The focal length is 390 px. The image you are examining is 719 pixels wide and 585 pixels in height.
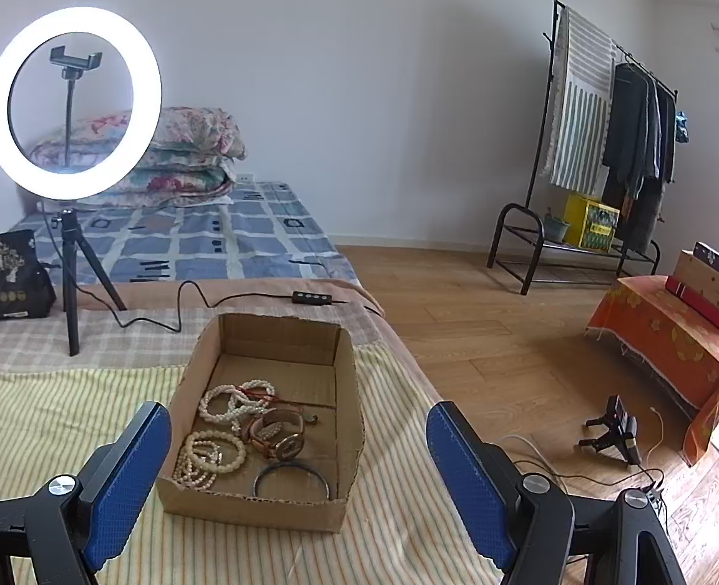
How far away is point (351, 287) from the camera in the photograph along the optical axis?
0.75 m

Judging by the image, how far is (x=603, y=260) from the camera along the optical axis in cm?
244.4

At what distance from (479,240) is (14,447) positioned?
89.14 inches

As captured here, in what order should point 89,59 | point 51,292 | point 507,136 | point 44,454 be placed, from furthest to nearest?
point 507,136 → point 51,292 → point 89,59 → point 44,454

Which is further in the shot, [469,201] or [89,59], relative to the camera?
[469,201]

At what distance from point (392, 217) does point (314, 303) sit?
4.564 ft

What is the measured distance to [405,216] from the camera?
1984 mm

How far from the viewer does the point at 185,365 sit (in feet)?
1.50

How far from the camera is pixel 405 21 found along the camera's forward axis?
1.49 meters

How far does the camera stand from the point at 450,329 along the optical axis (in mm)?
1346

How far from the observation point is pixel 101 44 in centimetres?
30.8

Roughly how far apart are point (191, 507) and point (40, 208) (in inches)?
48.30

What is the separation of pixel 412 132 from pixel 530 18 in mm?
1087

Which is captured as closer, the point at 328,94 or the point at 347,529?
the point at 347,529

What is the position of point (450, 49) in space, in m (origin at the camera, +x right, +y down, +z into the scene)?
(0.504, -1.204, 1.615)

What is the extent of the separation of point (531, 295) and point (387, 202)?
857 millimetres

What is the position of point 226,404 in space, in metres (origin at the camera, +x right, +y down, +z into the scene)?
(-0.146, 0.126, 0.398)

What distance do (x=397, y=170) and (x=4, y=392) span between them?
1.82 m

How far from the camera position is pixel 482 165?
197.5 cm

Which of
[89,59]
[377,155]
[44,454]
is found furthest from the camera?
[377,155]

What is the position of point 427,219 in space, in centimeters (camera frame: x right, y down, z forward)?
(37.4, -39.2, 203.3)

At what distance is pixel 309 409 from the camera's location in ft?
1.39
